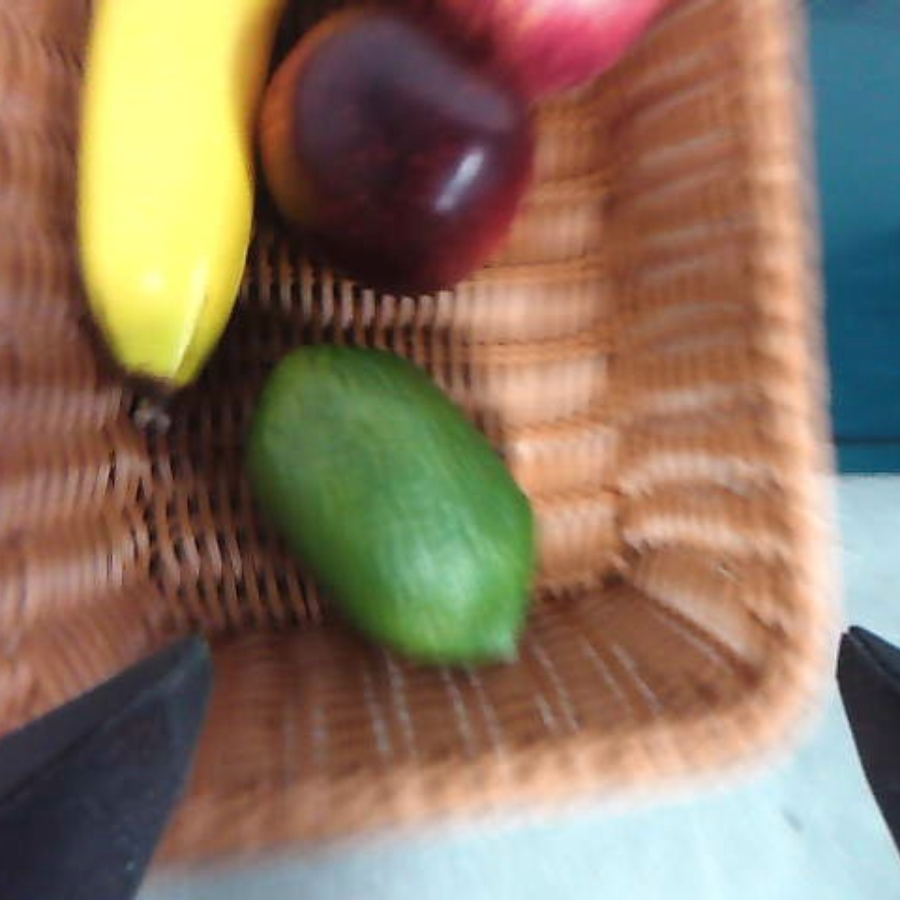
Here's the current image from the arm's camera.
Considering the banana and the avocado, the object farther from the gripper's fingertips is the banana.
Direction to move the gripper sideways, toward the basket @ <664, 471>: right.
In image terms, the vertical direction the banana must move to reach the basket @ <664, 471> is down.
